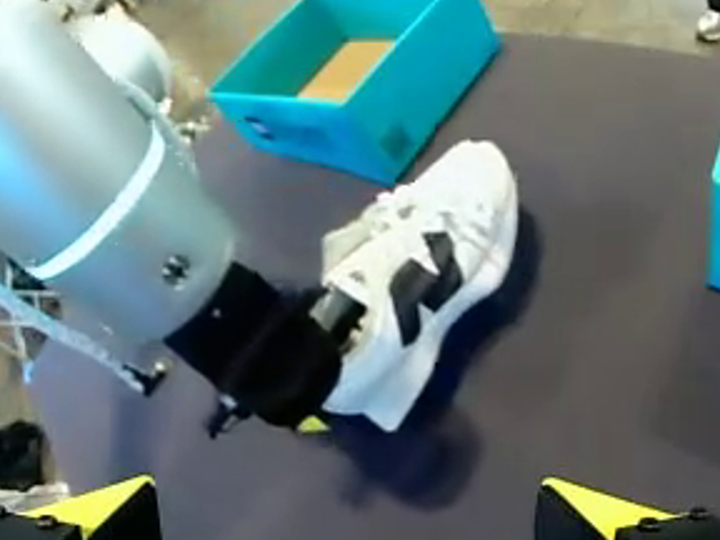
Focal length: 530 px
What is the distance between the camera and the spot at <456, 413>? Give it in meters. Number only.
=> 0.468
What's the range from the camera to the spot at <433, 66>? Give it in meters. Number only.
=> 0.660
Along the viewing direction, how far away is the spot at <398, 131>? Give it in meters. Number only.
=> 0.656
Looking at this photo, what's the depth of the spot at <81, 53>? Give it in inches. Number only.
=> 8.1
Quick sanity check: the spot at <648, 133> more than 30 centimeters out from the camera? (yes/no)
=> Yes
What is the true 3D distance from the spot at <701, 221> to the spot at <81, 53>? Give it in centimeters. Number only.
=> 52.1
